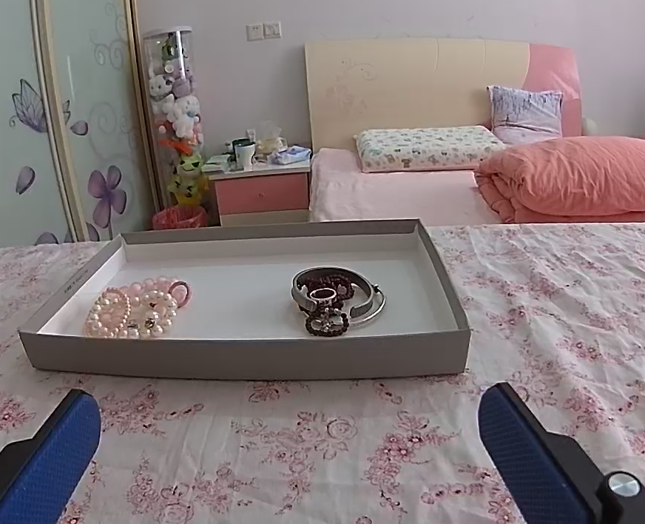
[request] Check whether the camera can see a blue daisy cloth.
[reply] No.
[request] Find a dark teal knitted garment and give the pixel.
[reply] Dark teal knitted garment not found.
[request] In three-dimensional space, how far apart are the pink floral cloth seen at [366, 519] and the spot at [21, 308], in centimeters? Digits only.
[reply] 40.4
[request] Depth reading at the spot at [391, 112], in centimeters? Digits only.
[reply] 222.0
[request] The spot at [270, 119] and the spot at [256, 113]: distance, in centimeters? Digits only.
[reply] 8.1
